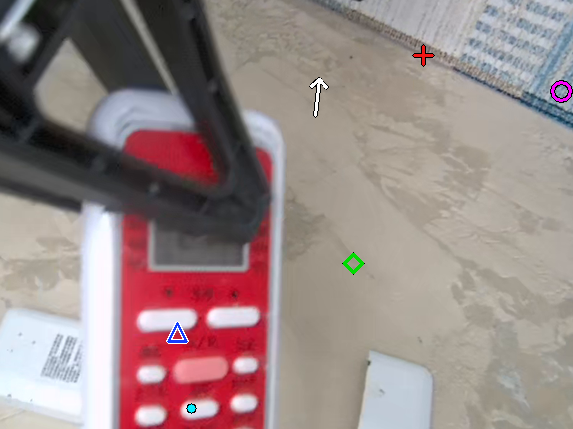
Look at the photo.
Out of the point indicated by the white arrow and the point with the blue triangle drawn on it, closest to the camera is the point with the blue triangle drawn on it.
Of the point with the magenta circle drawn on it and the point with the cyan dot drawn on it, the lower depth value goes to the point with the cyan dot drawn on it.
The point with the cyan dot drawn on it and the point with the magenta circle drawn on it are 50 centimetres apart.
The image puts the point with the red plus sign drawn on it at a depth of 57 centimetres.
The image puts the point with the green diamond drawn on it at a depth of 36 centimetres.
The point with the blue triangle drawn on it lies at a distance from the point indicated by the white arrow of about 41 centimetres.
